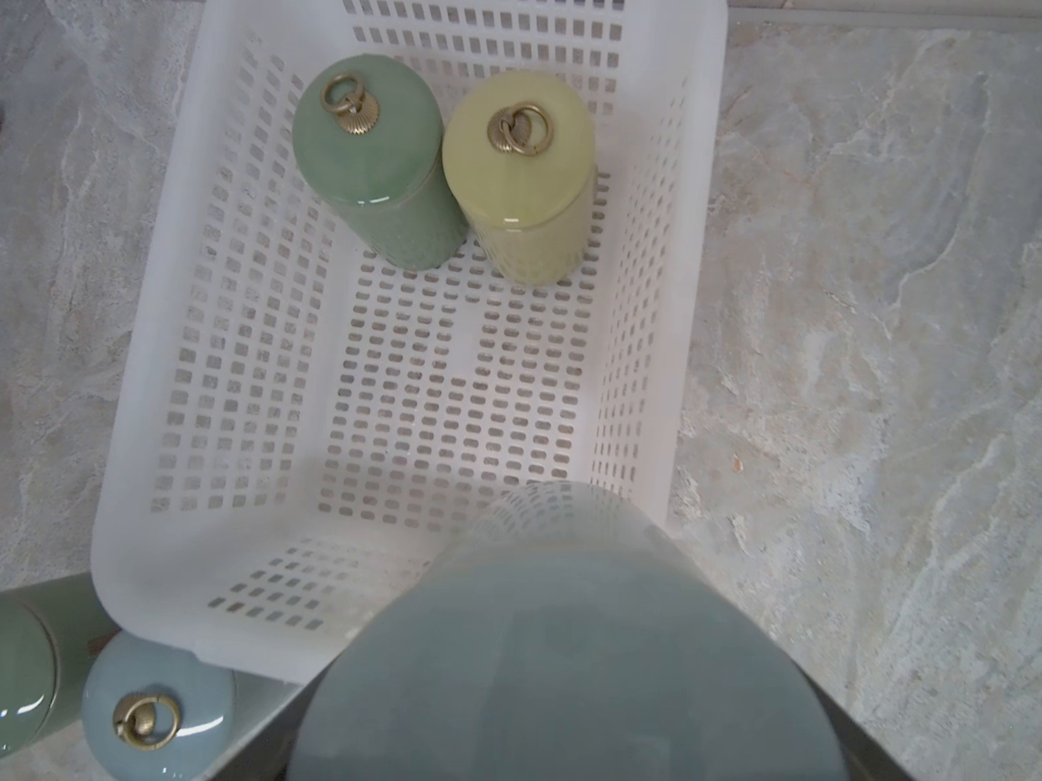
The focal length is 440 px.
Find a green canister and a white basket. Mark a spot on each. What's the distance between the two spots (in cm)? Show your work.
Green canister: at (366, 134), depth: about 22.8 cm
White basket: at (344, 394), depth: about 32.3 cm
Difference across the image: about 13.6 cm
Depth difference = 32.3 - 22.8 = 9.5 cm
Straight-line distance = sqrt(difference across the image^2 + depth difference^2) = sqrt(13.6^2 + 9.5^2) = 16.6 cm
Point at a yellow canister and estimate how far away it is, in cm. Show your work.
Pixel: (518, 142)
Opposite edges: (448, 182), (595, 174)
Size in the image = sqrt((595 - 448)^2 + (182 - 174)^2) = 147 px
Actual size: about 7.6 cm
Depth = focal length * actual size / size in the image = 440 * 7.6 / 147 = 22.7 cm
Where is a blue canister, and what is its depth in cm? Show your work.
Pixel: (157, 701)
Opposite edges: (83, 695), (230, 739)
Size in the image = sqrt((230 - 83)^2 + (739 - 695)^2) = 153 px
Actual size: about 7.8 cm
Depth = focal length * actual size / size in the image = 440 * 7.8 / 153 = 22.4 cm
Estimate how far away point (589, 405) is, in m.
0.307
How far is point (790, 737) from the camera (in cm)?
6.0
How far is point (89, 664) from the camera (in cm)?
24.6
